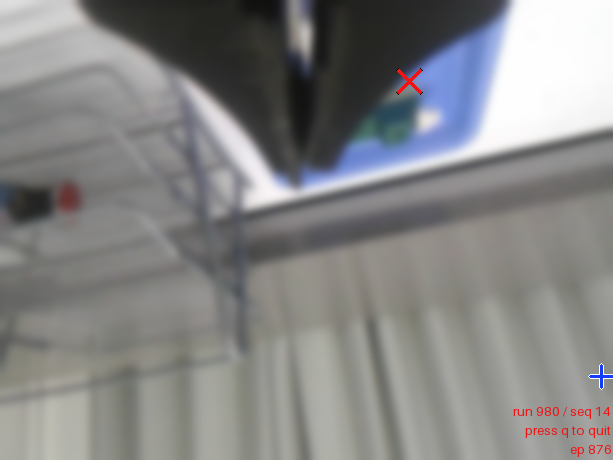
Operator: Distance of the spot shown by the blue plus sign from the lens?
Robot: Approx. 46.7 inches.
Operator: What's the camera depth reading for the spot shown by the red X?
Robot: Approx. 20.4 inches.
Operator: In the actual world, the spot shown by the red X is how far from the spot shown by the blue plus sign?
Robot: Approx. 41.2 inches.
